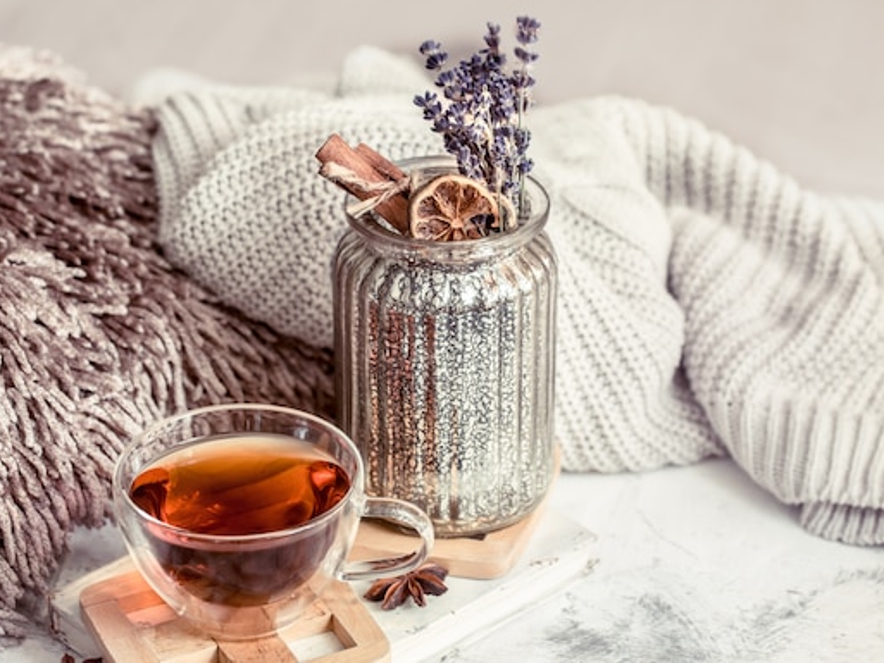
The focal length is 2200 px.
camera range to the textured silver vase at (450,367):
90 cm.
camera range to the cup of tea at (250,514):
87 cm.
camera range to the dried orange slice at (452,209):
89 cm.
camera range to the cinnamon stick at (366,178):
90 cm.
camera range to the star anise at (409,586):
91 cm.
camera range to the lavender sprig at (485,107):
88 cm.
